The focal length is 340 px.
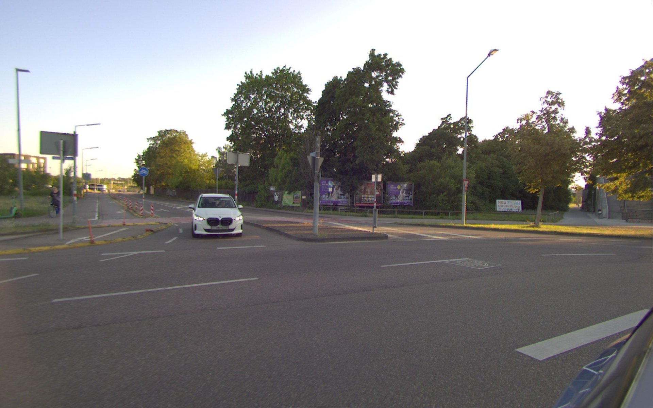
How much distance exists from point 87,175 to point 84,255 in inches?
3358

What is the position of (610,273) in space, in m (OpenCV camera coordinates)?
(6.22, 1.52, 7.29)

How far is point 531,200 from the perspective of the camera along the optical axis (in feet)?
228

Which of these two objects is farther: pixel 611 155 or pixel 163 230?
pixel 611 155

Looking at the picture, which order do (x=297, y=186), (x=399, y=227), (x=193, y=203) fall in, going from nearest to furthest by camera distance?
(x=193, y=203)
(x=399, y=227)
(x=297, y=186)

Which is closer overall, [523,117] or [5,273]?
[5,273]

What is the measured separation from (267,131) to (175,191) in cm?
2540

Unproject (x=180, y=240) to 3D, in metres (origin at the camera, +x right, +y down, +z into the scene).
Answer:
(-4.79, 1.30, 11.37)

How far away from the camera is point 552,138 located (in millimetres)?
21047

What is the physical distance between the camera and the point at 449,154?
4765 cm

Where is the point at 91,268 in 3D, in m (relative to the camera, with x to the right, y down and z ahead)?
(-4.74, 1.35, 6.95)

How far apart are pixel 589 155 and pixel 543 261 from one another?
18343 mm

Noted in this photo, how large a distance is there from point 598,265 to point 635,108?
2294cm

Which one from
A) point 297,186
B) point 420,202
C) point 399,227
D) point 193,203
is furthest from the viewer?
point 420,202

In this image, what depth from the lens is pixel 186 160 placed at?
2343 inches

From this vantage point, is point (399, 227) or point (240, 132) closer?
point (399, 227)

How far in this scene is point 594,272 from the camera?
291 inches

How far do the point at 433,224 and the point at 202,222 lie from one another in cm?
1538

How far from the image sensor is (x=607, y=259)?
9266 millimetres

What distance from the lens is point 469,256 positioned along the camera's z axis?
29.8ft

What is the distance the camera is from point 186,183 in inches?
2322

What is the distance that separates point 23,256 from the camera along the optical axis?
809cm

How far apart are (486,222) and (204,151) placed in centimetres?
5392
